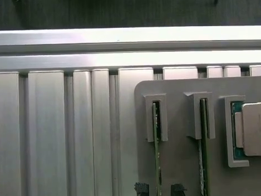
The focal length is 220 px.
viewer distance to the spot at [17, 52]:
206 millimetres.
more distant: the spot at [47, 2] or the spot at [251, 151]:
The spot at [47, 2].
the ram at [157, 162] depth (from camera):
161 millimetres.
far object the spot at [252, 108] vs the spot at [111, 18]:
The spot at [111, 18].
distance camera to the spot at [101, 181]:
191 millimetres.
